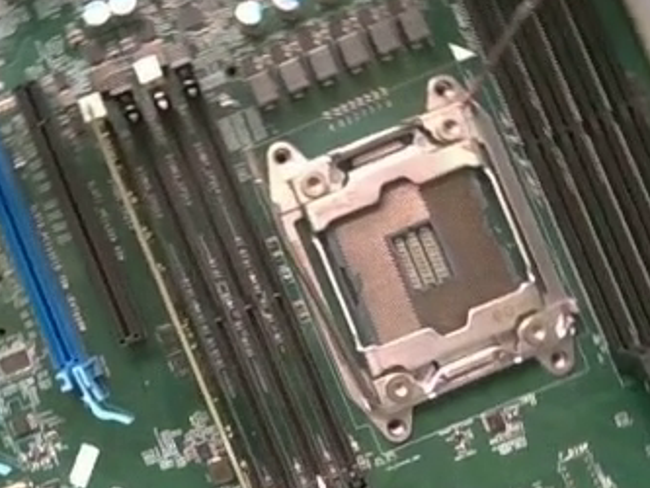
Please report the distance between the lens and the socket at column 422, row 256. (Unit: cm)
25.4 centimeters
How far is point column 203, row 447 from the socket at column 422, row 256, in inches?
3.7 inches
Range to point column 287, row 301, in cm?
24.5 centimeters
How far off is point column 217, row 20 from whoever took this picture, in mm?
254 millimeters
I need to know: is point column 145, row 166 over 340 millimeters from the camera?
No
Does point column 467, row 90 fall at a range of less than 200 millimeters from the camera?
No
